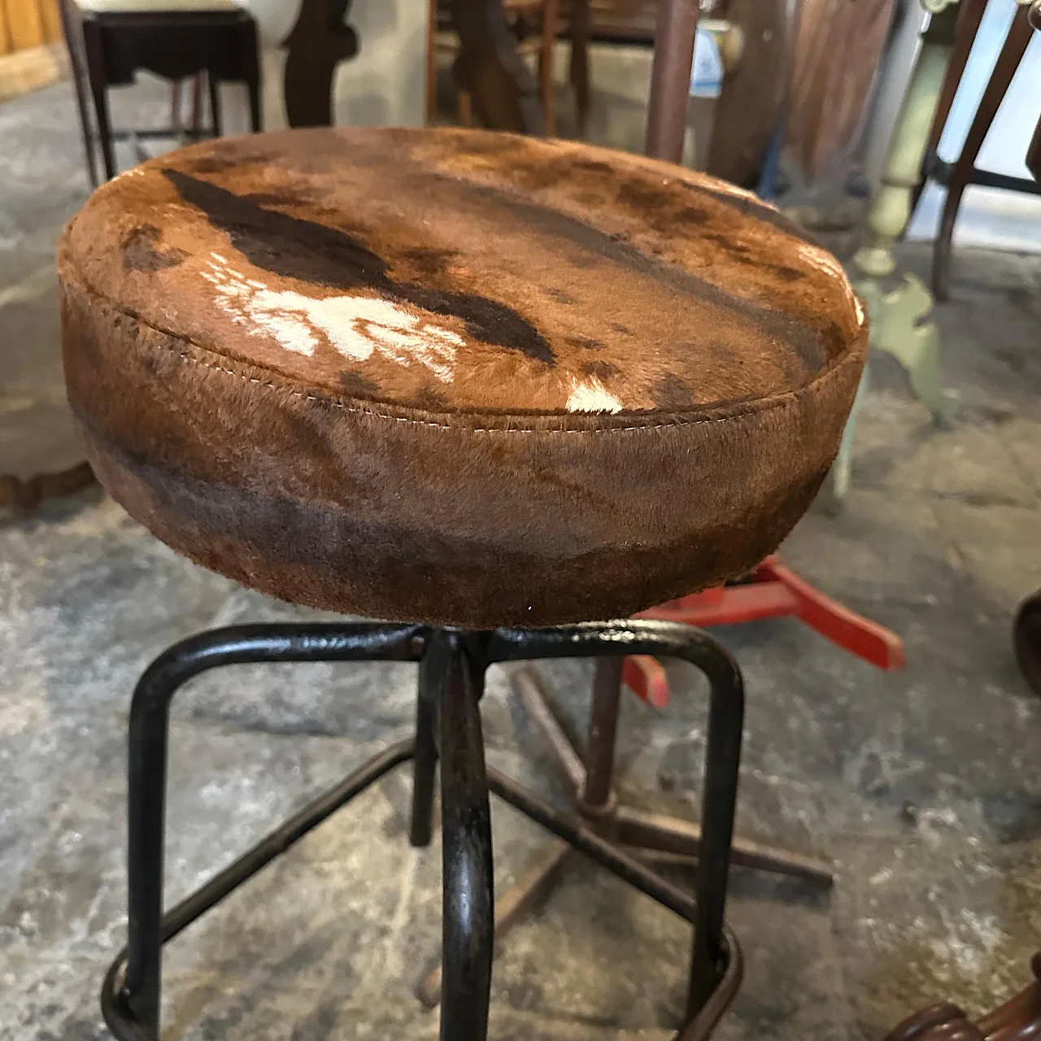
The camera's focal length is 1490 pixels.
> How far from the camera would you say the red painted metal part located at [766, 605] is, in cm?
Around 130.2 cm
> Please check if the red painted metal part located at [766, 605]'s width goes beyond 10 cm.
No
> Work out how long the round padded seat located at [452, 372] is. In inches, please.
Around 12.8 in
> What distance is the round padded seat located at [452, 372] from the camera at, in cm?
Around 58.9 cm
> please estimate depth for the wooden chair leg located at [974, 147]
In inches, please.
Around 83.6 in
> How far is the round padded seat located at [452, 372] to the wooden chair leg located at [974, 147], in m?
Around 1.741 m
